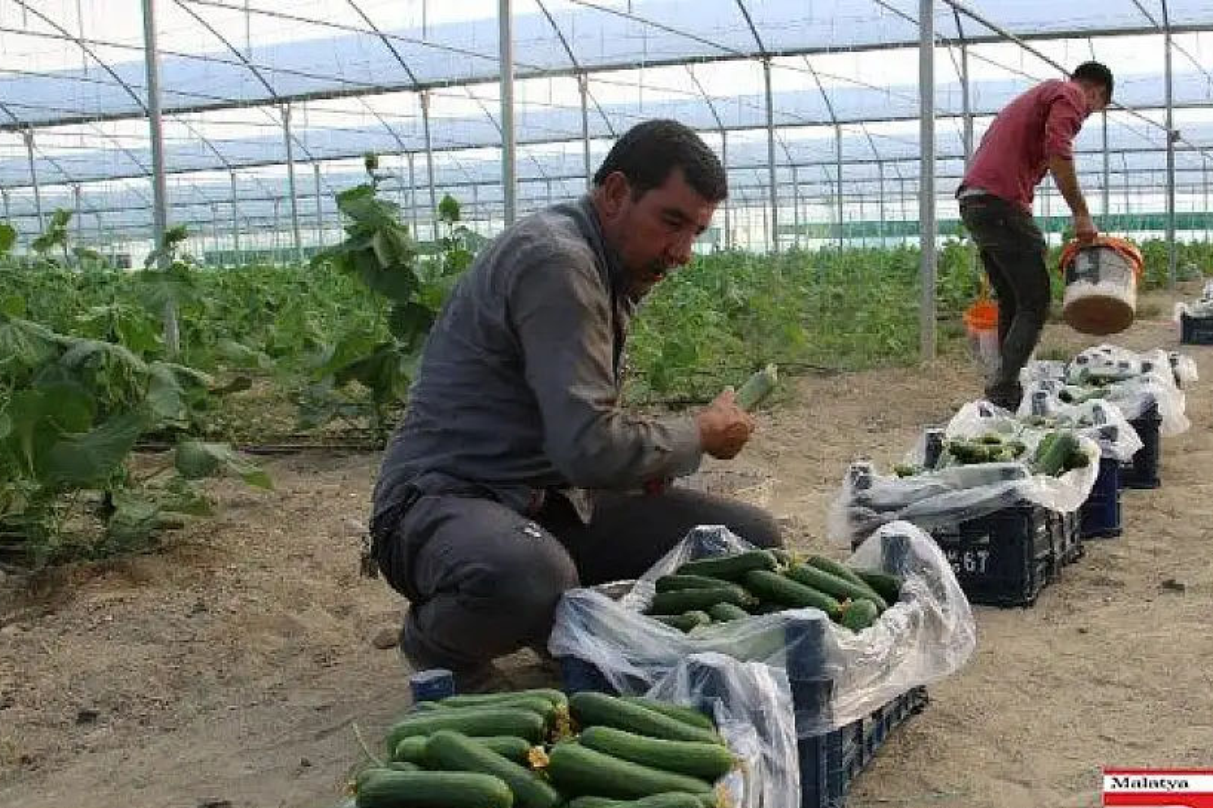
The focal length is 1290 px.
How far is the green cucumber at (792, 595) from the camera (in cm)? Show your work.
Endpoints: (746, 575), (838, 615)
Real size ≈ 29.5 cm
Size in pixels = sqrt((838 - 746)^2 + (615 - 575)^2) = 100 px
Depth = focal length * real size / size in pixels = 1290 * 29.5 / 100 = 380.6 cm
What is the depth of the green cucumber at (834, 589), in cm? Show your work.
Endpoints: (785, 569), (883, 607)
Real size ≈ 31.7 cm
Size in pixels = sqrt((883 - 785)^2 + (607 - 569)^2) = 105 px
Depth = focal length * real size / size in pixels = 1290 * 31.7 / 105 = 389.5 cm
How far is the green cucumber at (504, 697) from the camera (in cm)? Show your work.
Endpoints: (442, 698), (568, 703)
Real size ≈ 29.9 cm
Size in pixels = sqrt((568 - 442)^2 + (703 - 698)^2) = 126 px
Depth = focal length * real size / size in pixels = 1290 * 29.9 / 126 = 306.1 cm
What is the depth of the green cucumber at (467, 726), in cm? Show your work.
Endpoints: (390, 729), (546, 725)
Real size ≈ 34.6 cm
Size in pixels = sqrt((546 - 390)^2 + (729 - 725)^2) = 156 px
Depth = focal length * real size / size in pixels = 1290 * 34.6 / 156 = 286.1 cm
